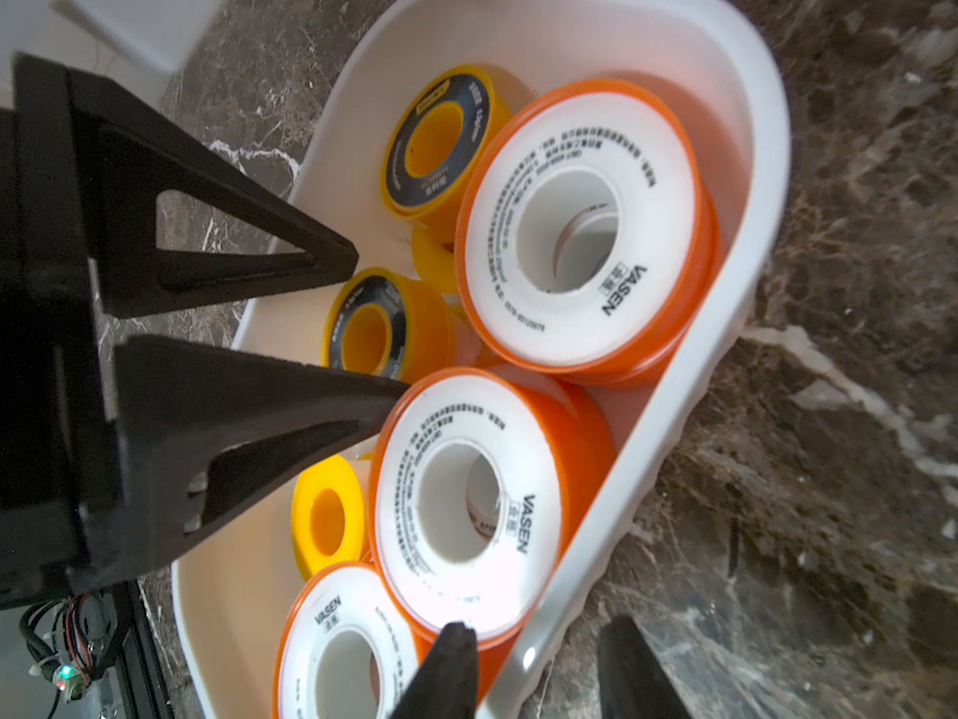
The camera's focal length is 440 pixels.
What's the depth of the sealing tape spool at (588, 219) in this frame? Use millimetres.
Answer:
The camera is 123 mm from the sealing tape spool at (588, 219).
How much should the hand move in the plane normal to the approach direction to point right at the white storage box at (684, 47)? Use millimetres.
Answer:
To line the gripper up with the white storage box at (684, 47) in its own frame, it should move 31 mm to the right and 107 mm up.
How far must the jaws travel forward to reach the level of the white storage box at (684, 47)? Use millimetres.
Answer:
About 55 mm, forward only.
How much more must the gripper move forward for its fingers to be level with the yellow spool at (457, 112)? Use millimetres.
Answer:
Close to 112 mm.
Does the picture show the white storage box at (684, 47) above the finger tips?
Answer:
Yes.
